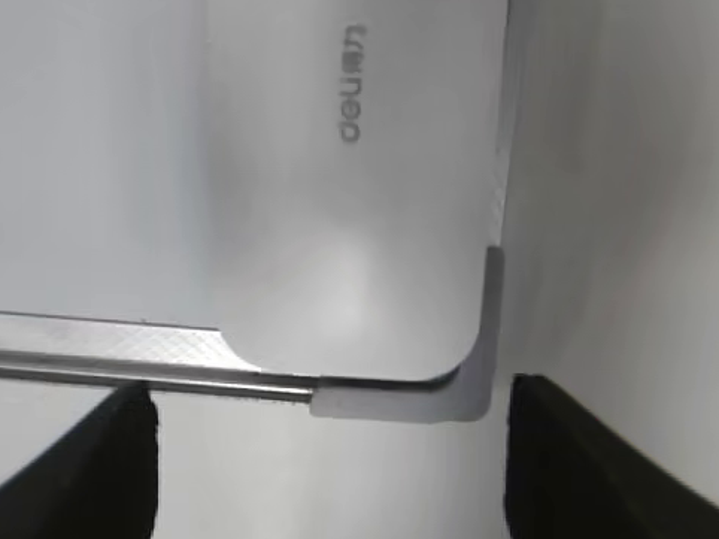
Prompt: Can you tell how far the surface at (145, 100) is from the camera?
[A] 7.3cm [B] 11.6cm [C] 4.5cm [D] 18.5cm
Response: [D] 18.5cm

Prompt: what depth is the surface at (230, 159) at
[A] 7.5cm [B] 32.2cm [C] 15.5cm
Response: [C] 15.5cm

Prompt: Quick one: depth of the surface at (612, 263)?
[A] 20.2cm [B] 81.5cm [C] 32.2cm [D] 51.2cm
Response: [A] 20.2cm

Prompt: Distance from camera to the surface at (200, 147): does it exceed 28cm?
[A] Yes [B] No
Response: [B] No

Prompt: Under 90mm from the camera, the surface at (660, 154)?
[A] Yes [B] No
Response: [B] No

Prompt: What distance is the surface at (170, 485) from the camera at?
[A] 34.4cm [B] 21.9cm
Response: [B] 21.9cm

